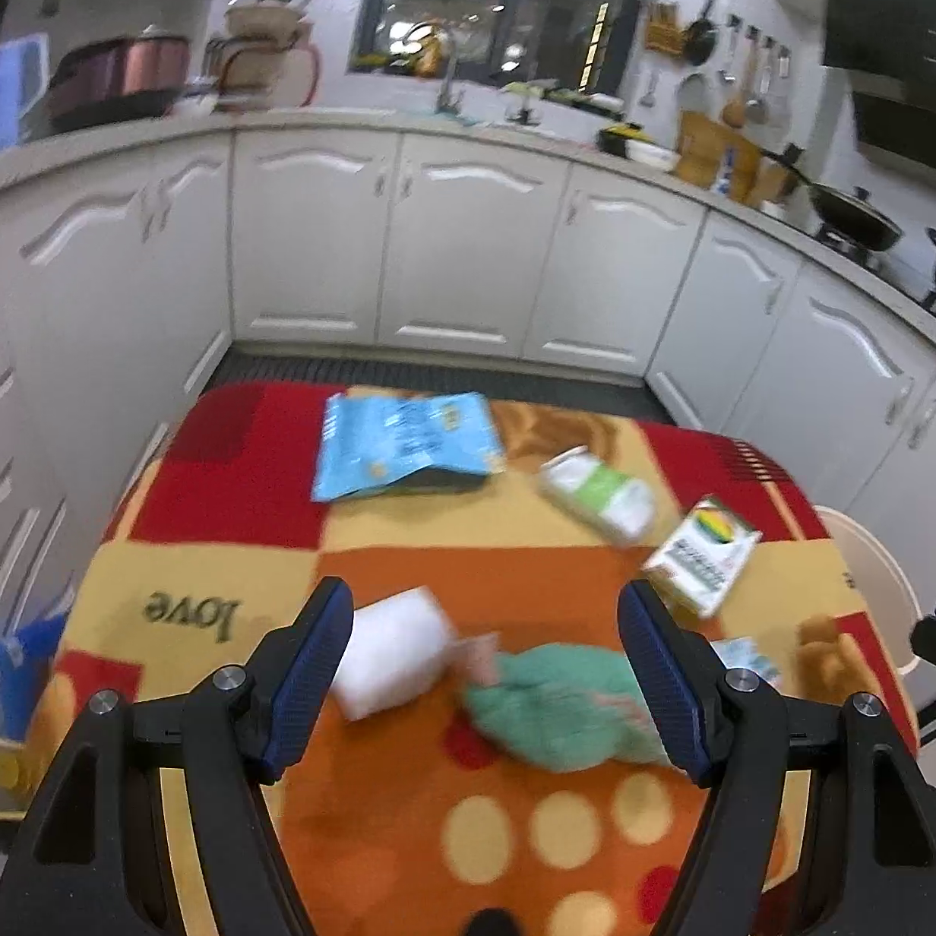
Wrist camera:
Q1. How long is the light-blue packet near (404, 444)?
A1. 12.1cm

